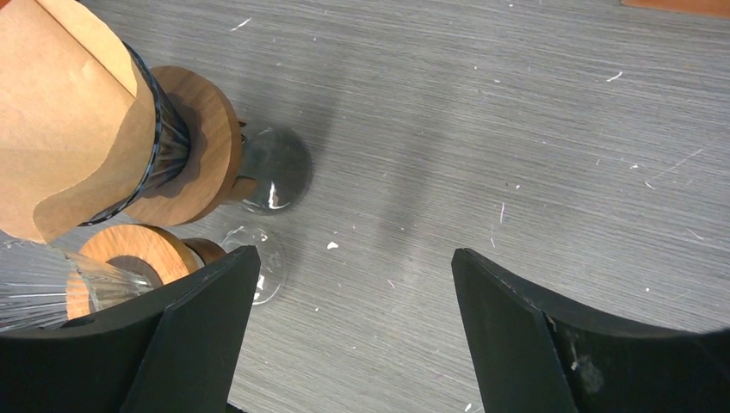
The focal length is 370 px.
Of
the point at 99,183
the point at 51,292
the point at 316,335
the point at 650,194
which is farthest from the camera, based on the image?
the point at 51,292

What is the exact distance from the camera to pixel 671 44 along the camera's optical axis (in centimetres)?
28.2

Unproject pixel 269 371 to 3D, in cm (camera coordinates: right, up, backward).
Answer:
(-9.0, -15.9, -36.8)

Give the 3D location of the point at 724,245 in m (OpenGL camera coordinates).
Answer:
(0.271, -0.026, -0.275)

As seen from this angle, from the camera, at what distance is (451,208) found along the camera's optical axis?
32.4 centimetres

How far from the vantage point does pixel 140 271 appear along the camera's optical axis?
9.03 inches

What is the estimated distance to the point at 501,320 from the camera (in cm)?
10.0

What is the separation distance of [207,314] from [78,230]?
43.1 cm

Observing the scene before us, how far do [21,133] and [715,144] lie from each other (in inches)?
17.56

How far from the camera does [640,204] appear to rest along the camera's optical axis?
0.288 m

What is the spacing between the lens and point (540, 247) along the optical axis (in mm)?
306

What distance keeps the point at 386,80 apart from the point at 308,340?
255 millimetres

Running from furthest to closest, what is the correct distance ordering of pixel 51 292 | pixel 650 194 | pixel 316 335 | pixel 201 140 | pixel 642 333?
pixel 51 292, pixel 316 335, pixel 650 194, pixel 201 140, pixel 642 333

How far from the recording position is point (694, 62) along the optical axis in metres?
0.279

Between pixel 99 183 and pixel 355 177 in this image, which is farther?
pixel 355 177

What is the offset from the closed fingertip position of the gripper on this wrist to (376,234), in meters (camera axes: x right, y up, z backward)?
(0.018, -0.003, -0.191)

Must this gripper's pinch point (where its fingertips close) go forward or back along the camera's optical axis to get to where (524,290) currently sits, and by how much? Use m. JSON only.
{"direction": "back", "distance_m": 0.052}

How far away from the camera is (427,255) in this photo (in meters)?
0.329

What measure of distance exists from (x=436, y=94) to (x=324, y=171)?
0.403ft

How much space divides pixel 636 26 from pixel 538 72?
7.7cm

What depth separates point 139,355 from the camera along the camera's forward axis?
0.071 meters

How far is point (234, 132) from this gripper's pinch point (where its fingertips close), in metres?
0.121

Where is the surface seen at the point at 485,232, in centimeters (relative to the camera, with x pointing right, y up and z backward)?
(10.6, -1.8, -31.7)

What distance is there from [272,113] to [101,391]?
1.092 feet

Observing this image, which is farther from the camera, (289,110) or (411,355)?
(289,110)

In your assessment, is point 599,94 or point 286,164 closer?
point 599,94

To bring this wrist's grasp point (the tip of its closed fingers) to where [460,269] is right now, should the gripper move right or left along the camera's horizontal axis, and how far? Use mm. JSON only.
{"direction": "right", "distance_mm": 41}
